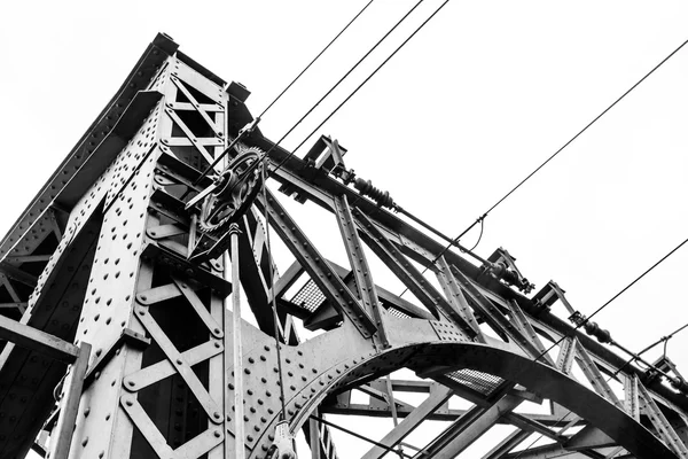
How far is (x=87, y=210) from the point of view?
644cm

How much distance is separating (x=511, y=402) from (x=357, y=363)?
4432 mm

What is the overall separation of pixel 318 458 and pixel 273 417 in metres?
3.29

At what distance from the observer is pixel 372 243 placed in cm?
811

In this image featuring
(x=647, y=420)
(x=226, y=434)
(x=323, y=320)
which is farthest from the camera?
(x=647, y=420)

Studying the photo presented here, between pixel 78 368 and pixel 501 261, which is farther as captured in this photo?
pixel 501 261

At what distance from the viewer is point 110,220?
18.3 feet

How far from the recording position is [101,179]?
665cm

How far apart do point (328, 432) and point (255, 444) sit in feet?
13.1

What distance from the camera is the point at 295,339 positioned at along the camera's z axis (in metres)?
7.00

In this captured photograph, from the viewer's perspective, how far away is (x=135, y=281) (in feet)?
14.4

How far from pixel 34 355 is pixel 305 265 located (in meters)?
2.38

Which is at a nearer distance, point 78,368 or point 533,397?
point 78,368

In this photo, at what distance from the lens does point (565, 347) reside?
32.9ft

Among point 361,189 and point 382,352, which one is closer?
point 382,352

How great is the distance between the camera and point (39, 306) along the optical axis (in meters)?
6.13

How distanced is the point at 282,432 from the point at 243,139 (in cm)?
410

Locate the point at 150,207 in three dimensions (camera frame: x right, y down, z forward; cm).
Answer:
(-137, -16, 504)

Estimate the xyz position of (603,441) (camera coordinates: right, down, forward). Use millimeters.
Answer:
(3593, 2927, 9844)

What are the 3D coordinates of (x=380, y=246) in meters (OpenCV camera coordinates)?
(0.41, 0.19, 8.12)

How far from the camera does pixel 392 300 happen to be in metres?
7.61

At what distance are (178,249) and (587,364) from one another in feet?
23.5

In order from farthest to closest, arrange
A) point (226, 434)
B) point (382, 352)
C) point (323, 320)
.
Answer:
1. point (323, 320)
2. point (382, 352)
3. point (226, 434)
